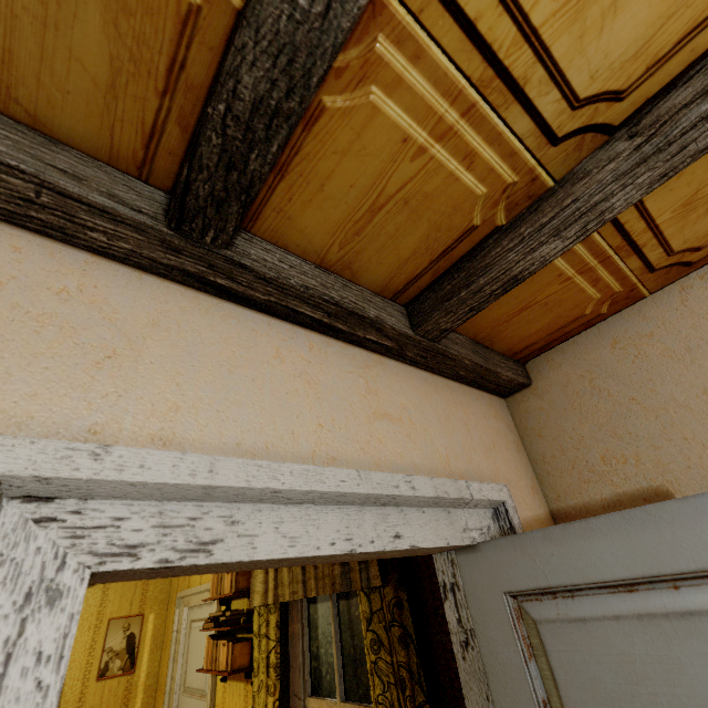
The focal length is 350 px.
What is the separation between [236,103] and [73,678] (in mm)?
6579

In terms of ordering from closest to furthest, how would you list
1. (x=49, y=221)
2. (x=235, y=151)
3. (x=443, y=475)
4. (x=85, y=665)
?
(x=235, y=151) < (x=49, y=221) < (x=443, y=475) < (x=85, y=665)

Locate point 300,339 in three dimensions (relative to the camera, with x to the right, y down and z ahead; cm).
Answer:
(-18, -5, 117)

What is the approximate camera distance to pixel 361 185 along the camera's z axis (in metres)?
0.94

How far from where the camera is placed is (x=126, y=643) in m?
4.75

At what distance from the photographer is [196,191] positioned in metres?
0.78

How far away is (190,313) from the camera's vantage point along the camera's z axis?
37.7 inches

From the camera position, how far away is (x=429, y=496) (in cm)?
108

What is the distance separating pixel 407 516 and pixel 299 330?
674 millimetres

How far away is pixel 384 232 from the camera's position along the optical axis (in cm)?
108

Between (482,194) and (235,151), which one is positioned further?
(482,194)

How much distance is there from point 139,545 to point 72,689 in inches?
237

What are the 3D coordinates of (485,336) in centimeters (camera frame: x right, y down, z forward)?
(60, -8, 162)

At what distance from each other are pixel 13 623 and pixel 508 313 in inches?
63.2

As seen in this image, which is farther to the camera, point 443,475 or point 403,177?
point 443,475

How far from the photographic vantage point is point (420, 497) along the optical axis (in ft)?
3.50

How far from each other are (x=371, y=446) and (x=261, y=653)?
2.78 metres

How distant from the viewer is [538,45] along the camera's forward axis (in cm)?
74

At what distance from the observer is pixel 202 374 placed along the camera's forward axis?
886 millimetres

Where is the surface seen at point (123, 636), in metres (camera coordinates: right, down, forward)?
(-3.10, 3.80, 4.76)

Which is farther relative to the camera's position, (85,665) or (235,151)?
(85,665)

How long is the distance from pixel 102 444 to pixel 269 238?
67cm

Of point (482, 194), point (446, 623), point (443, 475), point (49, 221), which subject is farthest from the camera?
point (446, 623)
